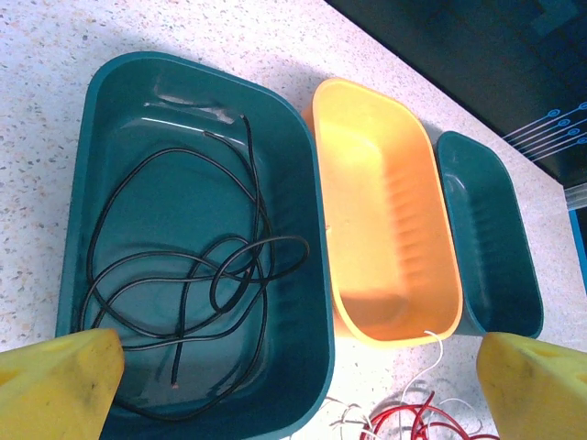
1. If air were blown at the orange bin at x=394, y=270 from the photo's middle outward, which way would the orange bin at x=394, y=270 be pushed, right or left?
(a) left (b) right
b
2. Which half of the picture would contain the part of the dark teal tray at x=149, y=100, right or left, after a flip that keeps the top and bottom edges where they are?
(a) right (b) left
a
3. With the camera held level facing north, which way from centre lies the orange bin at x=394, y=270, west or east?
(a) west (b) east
b
